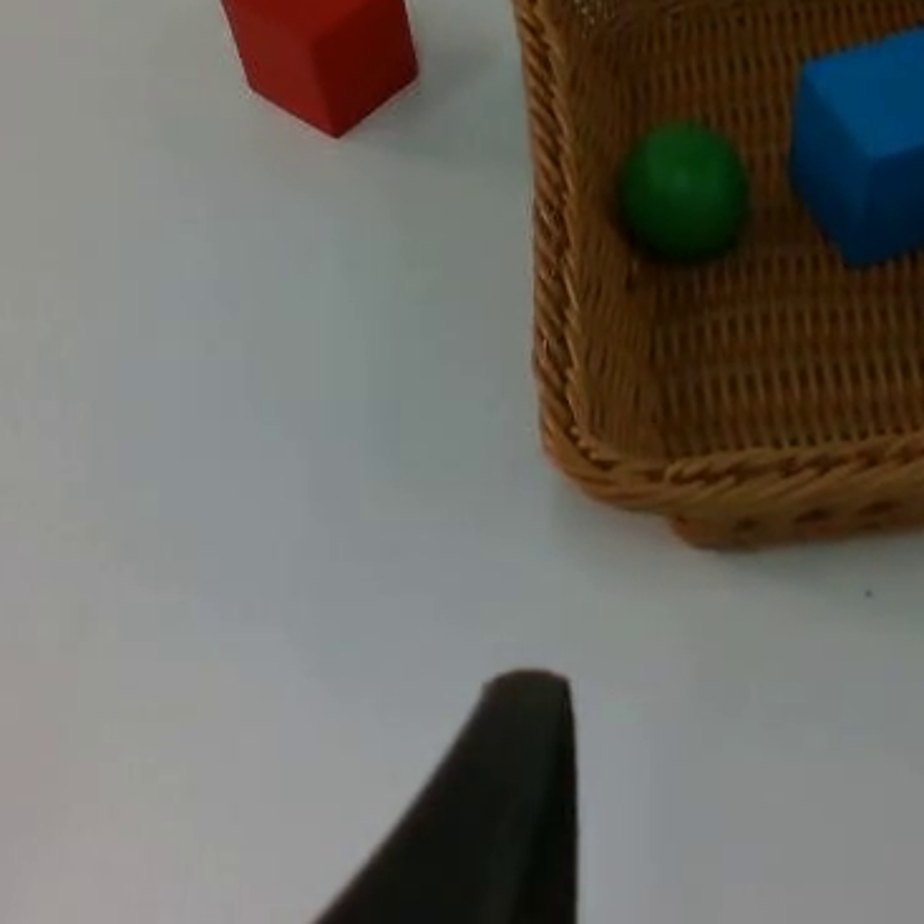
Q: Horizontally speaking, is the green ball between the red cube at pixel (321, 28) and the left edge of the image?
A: No.
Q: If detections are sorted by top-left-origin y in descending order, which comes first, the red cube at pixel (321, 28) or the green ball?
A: The green ball.
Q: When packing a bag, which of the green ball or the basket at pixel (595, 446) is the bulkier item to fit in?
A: The basket.
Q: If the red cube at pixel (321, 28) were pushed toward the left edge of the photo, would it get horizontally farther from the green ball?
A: Yes.
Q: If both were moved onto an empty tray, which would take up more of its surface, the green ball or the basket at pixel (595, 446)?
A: The basket.
